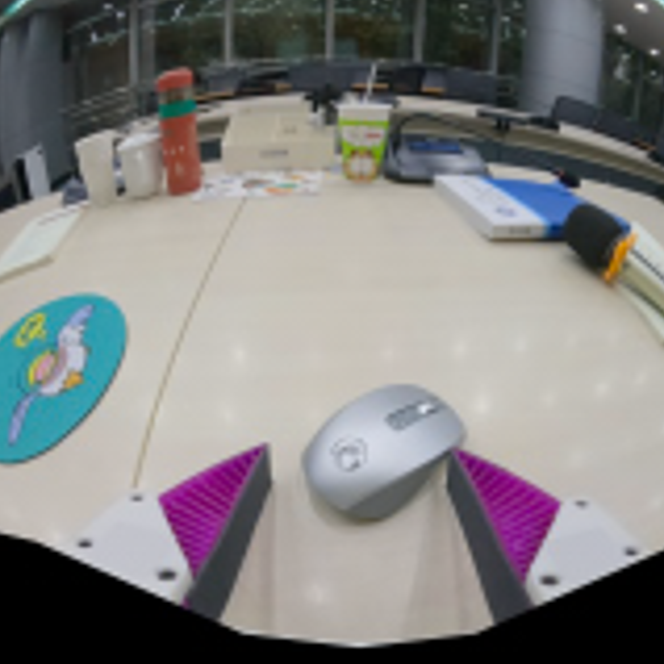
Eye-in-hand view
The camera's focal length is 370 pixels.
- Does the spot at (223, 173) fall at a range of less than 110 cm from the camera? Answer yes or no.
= yes
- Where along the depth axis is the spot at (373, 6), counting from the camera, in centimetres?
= 339.6
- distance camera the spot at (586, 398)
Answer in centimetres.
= 23.0
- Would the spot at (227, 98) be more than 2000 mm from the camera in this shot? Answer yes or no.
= yes
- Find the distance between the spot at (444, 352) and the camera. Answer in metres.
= 0.275
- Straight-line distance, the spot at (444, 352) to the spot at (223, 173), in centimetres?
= 58.2
